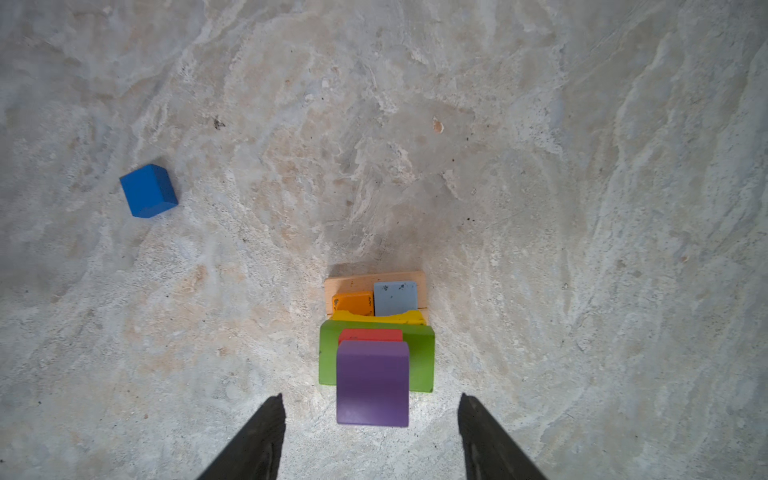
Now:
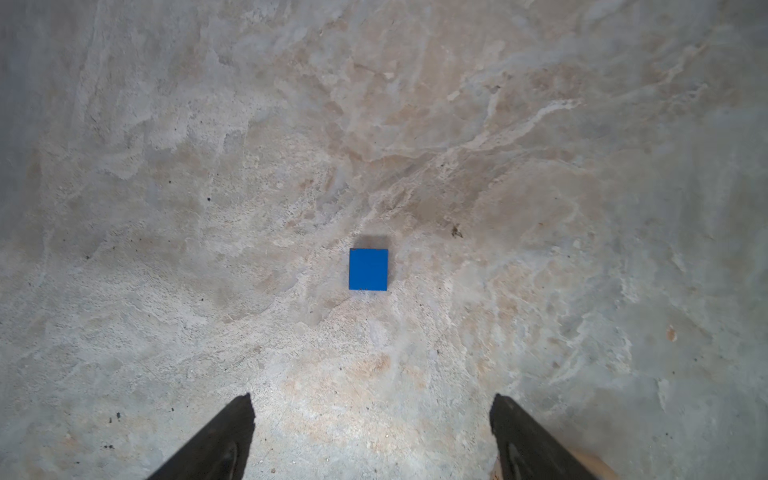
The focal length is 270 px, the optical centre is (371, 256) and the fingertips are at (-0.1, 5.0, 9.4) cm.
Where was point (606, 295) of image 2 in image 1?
[368, 117]
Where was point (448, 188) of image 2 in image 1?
[196, 87]
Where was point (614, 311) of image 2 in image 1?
[380, 129]
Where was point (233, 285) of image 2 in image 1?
[46, 265]
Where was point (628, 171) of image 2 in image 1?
out of view
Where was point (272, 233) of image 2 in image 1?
[62, 202]
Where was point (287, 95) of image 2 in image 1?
[28, 71]
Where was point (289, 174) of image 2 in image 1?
[56, 142]
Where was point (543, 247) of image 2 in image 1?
[298, 100]
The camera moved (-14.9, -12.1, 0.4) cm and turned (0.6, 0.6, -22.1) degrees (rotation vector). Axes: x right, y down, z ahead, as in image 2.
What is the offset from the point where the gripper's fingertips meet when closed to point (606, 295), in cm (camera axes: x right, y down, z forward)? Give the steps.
Same point in image 1: (368, 117)
Lens distortion: small
With the camera's turn undone = (368, 117) rotated by (-0.6, -0.6, 22.1) degrees = (417, 129)
Disparity in x = 417 - 606 = -189 px
Pixels from centre = 417 - 371 = 46 px
Depth = (focal length * move right - pixels from centre * move ahead) / disparity = (270 * (-14.9) - 46 * 0.4) / (-189) = (-4023 - 18.4) / (-189) = -4041.4 / (-189) = 21.4 cm
Right of the camera: about 18.8 cm
Down from the camera: about 2.8 cm
From the fingertips = (right, down, depth) - fingertips = (18.8, 2.8, 21.4) - (-0.1, 5.0, 9.4) = (18.9, -2.2, 12.0) cm
Would the fingertips close on that exact spot? no
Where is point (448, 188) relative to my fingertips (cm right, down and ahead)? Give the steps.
Same point in image 1: (196, 87)
Lens distortion: small
With the camera's turn undone = (196, 87) rotated by (-0.6, -0.6, 22.1) degrees = (269, 36)
Disparity in x = 269 - 448 = -179 px
Pixels from centre = 269 - 371 = -102 px
Depth = (focal length * move right - pixels from centre * move ahead) / disparity = (270 * (-14.9) - (-102) * 0.4) / (-179) = (-4023 - (-40.8)) / (-179) = -3982.2 / (-179) = 22.2 cm
Right of the camera: about 6.4 cm
Down from the camera: about -5.3 cm
From the fingertips = (right, down, depth) - fingertips = (6.4, -5.3, 22.2) - (-0.1, 5.0, 9.4) = (6.5, -10.3, 12.8) cm
Would the fingertips close on that exact spot? no
